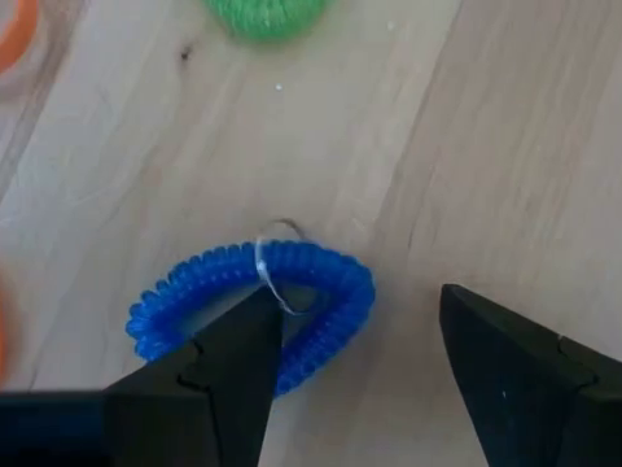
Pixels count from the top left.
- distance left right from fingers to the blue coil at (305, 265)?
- left: 16 mm
